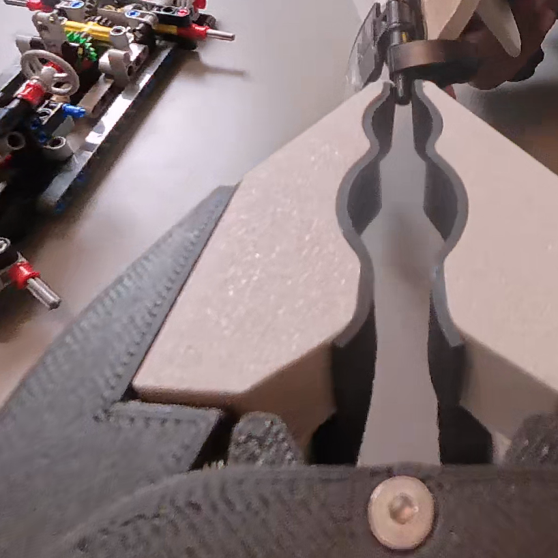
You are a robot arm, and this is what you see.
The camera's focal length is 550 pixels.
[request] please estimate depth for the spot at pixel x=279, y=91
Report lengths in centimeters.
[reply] 29.7
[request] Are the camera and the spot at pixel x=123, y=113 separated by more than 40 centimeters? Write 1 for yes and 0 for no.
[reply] 0
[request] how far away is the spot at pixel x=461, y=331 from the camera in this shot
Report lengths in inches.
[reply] 2.8
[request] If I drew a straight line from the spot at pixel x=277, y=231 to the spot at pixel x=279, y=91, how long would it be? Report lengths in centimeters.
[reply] 22.9
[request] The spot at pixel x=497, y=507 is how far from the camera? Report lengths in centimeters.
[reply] 5.4
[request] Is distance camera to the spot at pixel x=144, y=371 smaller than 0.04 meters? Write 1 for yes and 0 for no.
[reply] 0
